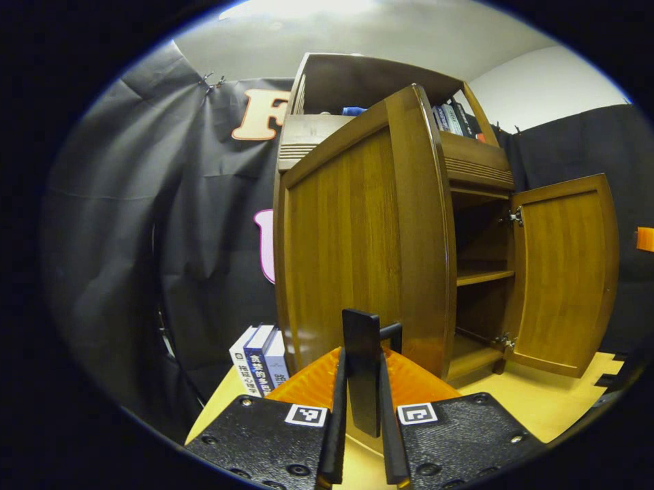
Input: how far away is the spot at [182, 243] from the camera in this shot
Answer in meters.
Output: 0.551 m
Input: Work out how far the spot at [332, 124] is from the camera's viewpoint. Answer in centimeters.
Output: 35.7 cm
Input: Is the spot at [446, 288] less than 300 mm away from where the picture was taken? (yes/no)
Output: yes
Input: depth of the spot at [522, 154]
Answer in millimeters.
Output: 821 mm
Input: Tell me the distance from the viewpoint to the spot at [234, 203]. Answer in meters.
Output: 0.684 m
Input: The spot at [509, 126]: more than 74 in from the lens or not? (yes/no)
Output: no
